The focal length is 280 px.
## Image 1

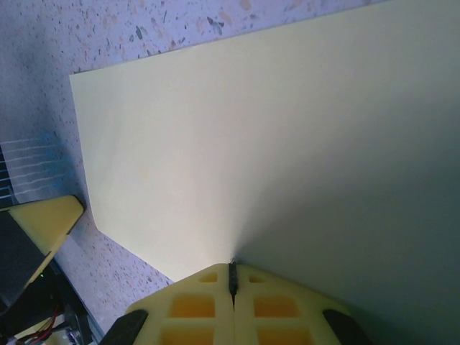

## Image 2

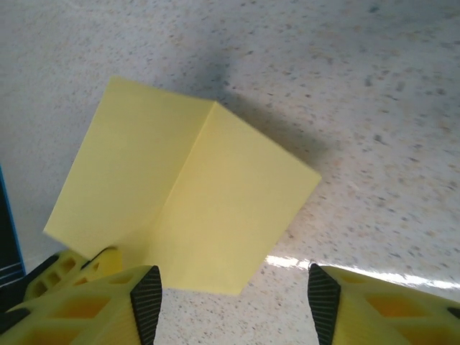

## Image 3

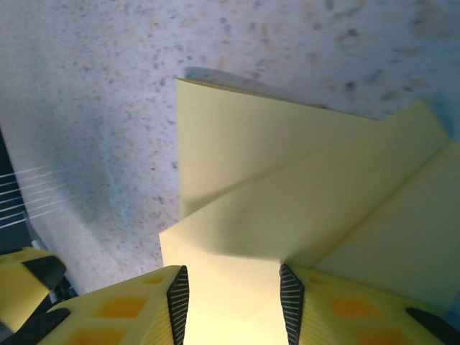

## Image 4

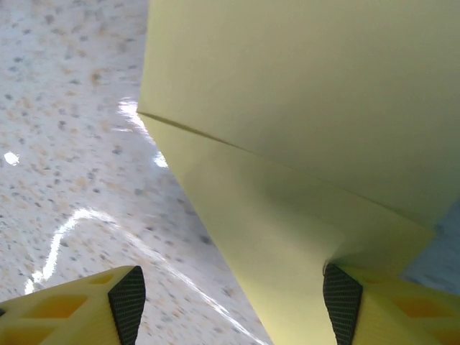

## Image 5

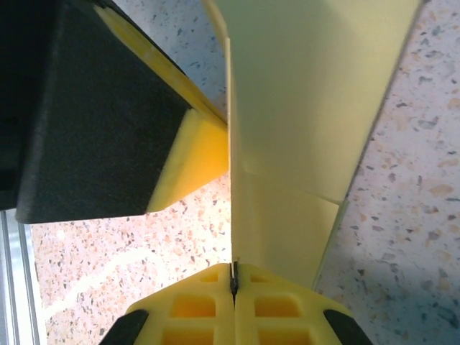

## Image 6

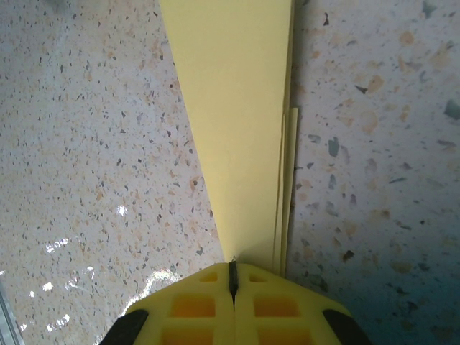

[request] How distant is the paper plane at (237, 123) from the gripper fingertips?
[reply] 5.1 centimetres in a straight line.
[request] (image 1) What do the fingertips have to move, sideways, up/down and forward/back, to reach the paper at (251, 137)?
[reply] 0.4 centimetres right, 4.8 centimetres up and 0.3 centimetres forward from the fingertips.
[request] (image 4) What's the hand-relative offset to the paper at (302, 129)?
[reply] Estimate: 1.9 centimetres right, 4.8 centimetres up and 1.1 centimetres forward.
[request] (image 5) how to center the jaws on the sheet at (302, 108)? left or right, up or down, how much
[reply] It needs 2.6 centimetres right and 4.8 centimetres up.
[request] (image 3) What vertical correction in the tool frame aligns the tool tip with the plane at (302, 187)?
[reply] Looks like 3.4 centimetres up.
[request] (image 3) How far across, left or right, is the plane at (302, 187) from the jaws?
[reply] Roughly 1.9 centimetres right for the plane at (302, 187).
